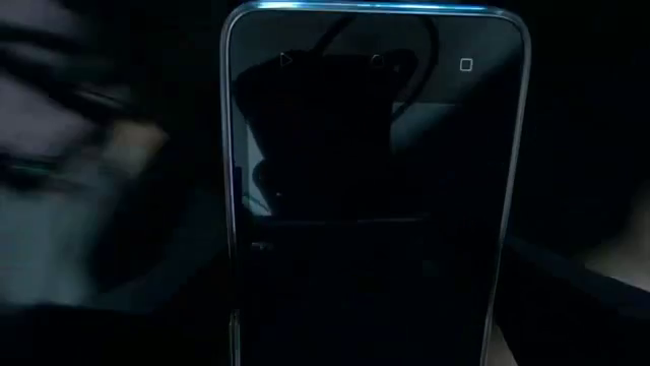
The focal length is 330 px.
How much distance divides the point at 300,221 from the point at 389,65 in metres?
0.044

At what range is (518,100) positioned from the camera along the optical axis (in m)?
0.083

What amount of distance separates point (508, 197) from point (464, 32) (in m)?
0.044

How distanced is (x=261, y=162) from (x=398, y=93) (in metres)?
0.038

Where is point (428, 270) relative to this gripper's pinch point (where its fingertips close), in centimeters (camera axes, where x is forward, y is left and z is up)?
(-2.1, -1.7, -0.5)

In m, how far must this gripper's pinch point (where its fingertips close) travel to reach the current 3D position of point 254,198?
0.042

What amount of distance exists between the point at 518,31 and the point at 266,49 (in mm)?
62

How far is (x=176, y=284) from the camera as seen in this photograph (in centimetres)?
6.7

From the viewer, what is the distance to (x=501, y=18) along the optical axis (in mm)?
79

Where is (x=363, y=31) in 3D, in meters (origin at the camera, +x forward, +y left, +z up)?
(0.078, -0.009, 0.036)

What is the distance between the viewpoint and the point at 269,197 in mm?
84

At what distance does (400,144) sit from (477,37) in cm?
3.2

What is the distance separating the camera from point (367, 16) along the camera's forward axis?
0.077 m

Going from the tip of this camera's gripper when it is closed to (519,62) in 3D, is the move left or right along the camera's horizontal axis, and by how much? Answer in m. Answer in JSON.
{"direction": "right", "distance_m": 0.038}

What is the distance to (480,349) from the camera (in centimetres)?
9.3

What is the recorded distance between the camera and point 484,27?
0.080 meters

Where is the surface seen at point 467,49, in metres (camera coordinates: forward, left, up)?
(0.080, -0.035, 0.033)

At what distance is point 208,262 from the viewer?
3.07 inches

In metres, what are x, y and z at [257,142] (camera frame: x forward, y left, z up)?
(0.082, 0.017, 0.010)

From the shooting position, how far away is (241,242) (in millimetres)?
84

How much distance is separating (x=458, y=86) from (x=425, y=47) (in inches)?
0.51
